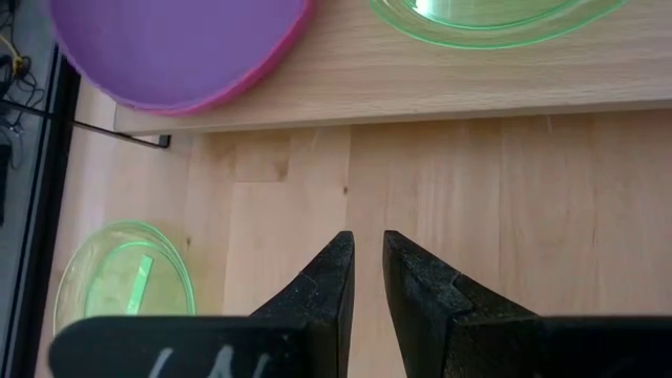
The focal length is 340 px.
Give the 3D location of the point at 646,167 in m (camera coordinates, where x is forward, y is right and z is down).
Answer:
(0.172, 0.158, -0.013)

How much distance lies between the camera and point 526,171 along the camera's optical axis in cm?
19.2

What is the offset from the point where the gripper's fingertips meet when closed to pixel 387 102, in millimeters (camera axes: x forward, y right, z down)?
(71, 16, -67)

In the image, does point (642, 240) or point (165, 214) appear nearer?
point (642, 240)

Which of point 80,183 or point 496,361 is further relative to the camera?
point 80,183

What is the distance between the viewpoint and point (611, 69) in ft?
0.480

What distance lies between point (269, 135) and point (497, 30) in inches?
6.41

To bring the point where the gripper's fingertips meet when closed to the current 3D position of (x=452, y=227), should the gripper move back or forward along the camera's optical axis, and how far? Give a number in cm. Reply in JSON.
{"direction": "forward", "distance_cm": 9.2}

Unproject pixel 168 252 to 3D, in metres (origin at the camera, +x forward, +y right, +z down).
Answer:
(0.276, -0.139, 0.049)

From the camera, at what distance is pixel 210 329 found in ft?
0.115

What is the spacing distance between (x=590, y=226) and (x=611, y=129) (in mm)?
53

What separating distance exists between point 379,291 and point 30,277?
33.0 centimetres

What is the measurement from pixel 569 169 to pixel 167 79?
0.246m

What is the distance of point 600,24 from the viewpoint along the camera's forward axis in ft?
0.493

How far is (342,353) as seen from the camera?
0.073 m

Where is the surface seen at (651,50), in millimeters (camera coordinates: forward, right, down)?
(142, 132, -60)

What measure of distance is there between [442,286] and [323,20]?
0.596ft

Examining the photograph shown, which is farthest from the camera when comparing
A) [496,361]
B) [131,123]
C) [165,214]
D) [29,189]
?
[29,189]

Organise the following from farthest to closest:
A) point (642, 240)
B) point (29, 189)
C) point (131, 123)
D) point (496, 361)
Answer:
point (29, 189) → point (131, 123) → point (642, 240) → point (496, 361)

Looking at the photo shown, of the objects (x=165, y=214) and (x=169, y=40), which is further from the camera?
(x=165, y=214)

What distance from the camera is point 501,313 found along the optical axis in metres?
0.059

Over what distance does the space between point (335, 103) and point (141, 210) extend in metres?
0.209

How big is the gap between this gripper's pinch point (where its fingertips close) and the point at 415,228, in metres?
0.107

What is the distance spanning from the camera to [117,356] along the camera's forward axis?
0.036 metres

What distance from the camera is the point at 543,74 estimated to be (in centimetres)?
15.6

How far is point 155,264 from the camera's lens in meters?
0.279

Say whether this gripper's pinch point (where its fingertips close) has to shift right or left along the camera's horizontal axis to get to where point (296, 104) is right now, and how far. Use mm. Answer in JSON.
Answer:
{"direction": "left", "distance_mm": 35}
